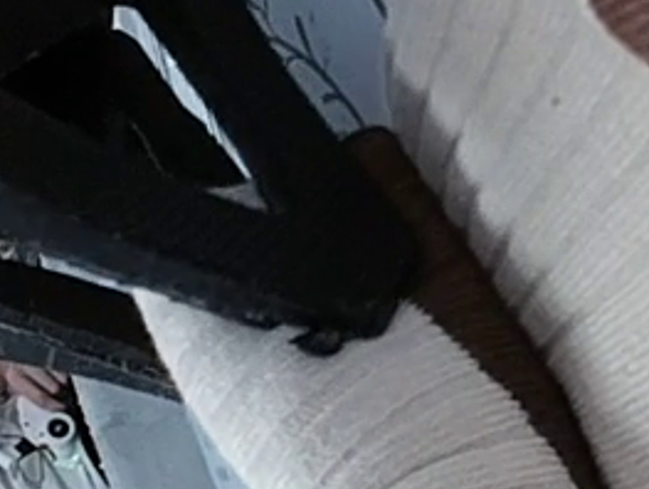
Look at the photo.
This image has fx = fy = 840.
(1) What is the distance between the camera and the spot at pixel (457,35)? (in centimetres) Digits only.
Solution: 9.5
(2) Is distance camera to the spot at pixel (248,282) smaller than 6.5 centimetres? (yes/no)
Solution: No.
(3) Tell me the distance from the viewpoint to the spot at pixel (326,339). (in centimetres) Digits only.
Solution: 9.5
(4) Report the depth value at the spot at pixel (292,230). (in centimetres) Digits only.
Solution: 9.6
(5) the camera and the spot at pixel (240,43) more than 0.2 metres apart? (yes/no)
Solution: No.
